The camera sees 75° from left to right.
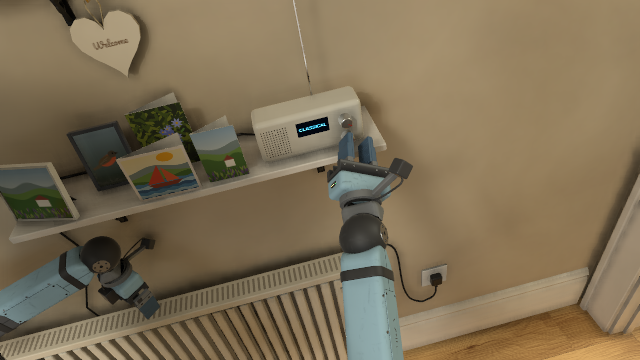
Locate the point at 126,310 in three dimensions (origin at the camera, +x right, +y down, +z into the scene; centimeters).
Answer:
(-51.5, 34.7, 111.3)

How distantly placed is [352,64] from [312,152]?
0.647 ft

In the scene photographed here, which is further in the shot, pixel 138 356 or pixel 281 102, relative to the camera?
pixel 138 356

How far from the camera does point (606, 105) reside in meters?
1.040

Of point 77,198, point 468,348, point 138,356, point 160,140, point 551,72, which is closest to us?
point 160,140

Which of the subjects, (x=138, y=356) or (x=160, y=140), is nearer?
(x=160, y=140)

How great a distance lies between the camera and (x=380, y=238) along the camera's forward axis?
25.05 inches

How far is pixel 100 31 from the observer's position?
685 mm

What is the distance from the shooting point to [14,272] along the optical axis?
1001 millimetres

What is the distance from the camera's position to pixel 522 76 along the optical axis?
36.80 inches

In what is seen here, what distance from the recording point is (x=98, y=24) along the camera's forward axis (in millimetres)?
679

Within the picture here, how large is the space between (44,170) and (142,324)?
530 mm

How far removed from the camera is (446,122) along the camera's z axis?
0.974 m

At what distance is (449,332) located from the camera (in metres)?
1.586

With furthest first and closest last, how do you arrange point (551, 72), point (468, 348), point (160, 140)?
point (468, 348)
point (551, 72)
point (160, 140)

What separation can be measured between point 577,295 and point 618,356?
9.06 inches

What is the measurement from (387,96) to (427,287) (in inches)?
30.11

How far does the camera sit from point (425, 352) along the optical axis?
1591 mm

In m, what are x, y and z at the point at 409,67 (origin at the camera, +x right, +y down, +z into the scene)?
(0.185, -0.232, 0.864)

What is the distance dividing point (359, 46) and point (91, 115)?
0.529 m

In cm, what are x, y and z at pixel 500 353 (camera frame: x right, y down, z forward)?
(66.7, 64.1, 154.5)

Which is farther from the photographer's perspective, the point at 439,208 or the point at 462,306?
the point at 462,306

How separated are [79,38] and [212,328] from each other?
31.03 inches
